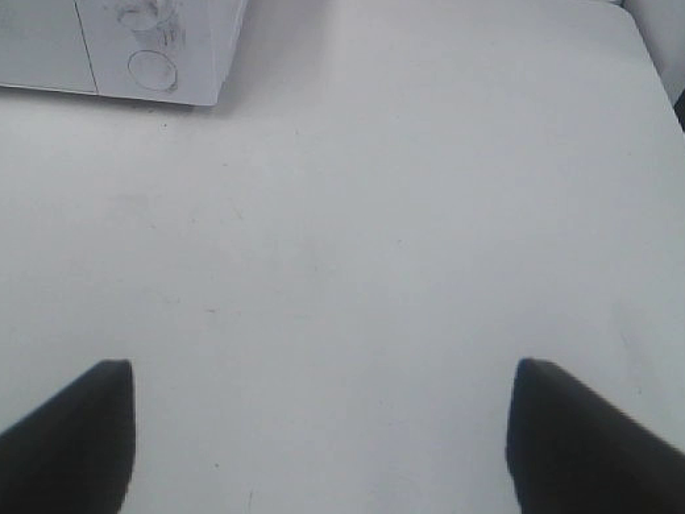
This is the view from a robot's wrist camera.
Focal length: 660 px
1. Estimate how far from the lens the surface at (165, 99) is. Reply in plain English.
Roughly 507 mm.
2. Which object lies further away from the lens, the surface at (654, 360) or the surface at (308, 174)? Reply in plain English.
the surface at (308, 174)
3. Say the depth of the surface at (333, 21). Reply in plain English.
Roughly 628 mm from the viewpoint.
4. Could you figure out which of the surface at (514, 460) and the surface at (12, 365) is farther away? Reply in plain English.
Looks like the surface at (12, 365).
